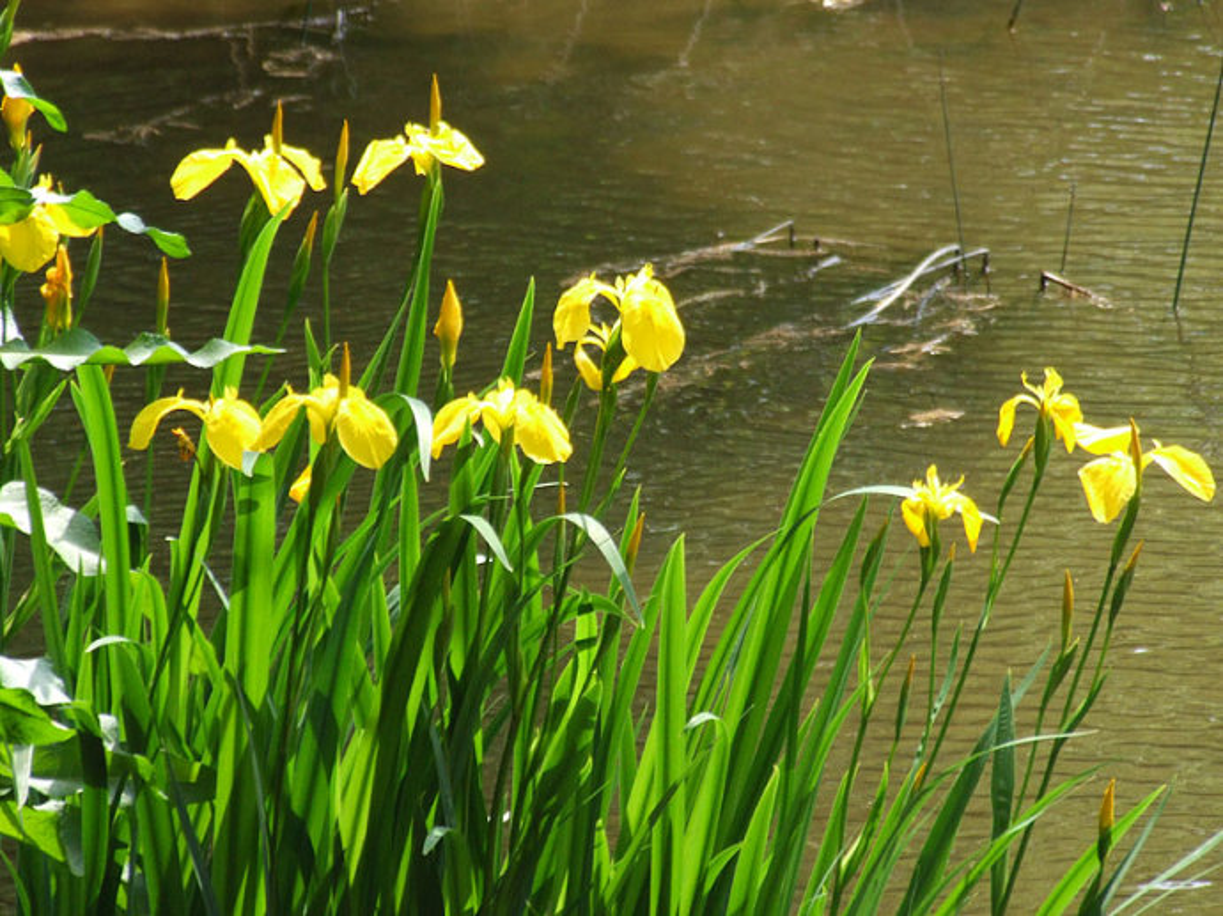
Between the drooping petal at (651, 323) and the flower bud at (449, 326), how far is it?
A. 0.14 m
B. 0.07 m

A

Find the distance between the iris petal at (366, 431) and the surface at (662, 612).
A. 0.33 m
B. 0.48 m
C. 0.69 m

A

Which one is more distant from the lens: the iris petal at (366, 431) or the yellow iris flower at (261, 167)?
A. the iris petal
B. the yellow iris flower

B

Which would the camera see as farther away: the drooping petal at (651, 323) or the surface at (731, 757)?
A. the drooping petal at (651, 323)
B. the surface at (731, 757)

B

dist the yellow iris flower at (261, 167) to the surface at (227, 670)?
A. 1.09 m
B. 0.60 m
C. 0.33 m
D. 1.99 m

C

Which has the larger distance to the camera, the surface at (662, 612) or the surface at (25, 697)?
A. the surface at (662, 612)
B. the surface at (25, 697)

A

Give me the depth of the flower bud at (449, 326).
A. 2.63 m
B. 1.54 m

B

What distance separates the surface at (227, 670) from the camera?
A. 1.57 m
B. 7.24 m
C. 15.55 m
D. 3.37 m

A

